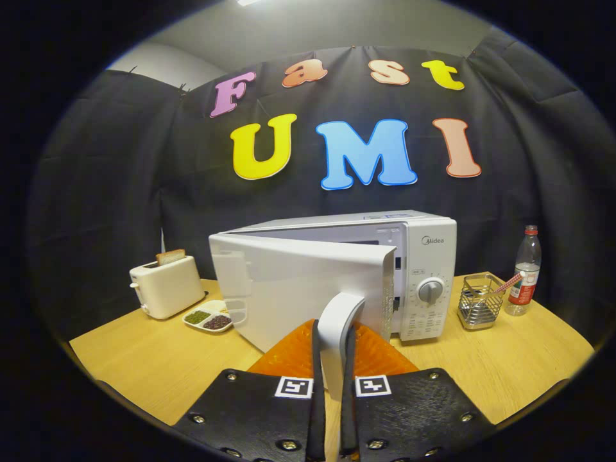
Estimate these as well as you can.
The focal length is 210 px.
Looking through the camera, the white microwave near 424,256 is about 242 mm away.
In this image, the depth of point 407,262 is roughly 249 mm.
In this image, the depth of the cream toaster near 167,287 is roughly 474 mm.
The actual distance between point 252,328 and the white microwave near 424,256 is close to 268 mm.
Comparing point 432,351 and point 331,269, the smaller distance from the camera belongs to point 331,269.
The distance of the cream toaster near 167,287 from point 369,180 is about 734 mm.
